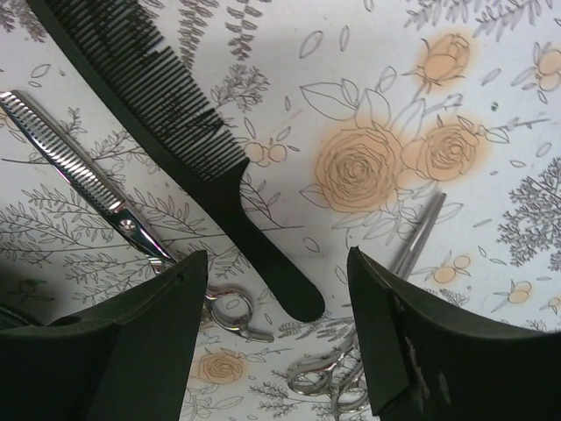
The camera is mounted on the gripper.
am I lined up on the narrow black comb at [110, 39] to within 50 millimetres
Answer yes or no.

no

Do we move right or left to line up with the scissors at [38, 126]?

Looks like left.

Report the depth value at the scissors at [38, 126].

About 141 millimetres from the camera.

